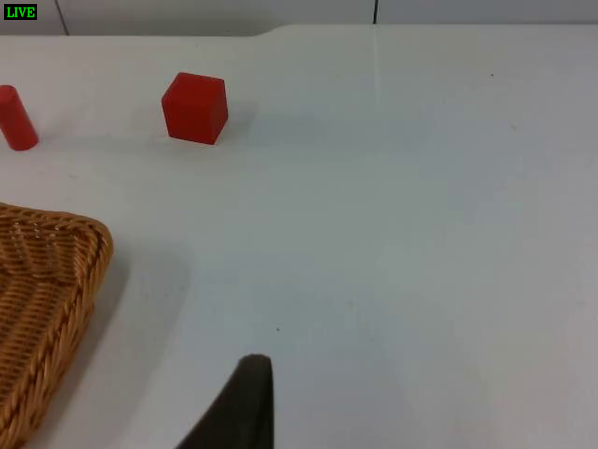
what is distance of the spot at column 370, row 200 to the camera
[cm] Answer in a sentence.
The depth of the spot at column 370, row 200 is 53.8 cm.
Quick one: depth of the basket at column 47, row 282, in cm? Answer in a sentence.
The camera sees the basket at column 47, row 282 at a depth of 46.7 cm.
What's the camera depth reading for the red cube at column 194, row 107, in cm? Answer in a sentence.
The range from the camera to the red cube at column 194, row 107 is 55.8 cm.
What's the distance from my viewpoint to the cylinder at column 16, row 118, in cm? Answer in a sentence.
In this image, the depth of the cylinder at column 16, row 118 is roughly 56.1 cm.
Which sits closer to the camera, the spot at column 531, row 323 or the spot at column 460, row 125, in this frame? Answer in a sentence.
From the camera's viewpoint, the closer of the spot at column 531, row 323 and the spot at column 460, row 125 is the spot at column 531, row 323.
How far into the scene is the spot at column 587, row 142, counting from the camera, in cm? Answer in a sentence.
The camera sees the spot at column 587, row 142 at a depth of 58.8 cm.
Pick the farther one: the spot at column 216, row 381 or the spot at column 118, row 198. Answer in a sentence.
Measured from the camera, the farther of the spot at column 216, row 381 and the spot at column 118, row 198 is the spot at column 118, row 198.
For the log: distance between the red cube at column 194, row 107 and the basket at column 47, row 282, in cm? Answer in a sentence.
A string stretched from the red cube at column 194, row 107 to the basket at column 47, row 282 would measure 21.4 cm.
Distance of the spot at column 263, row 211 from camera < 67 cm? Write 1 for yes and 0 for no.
1
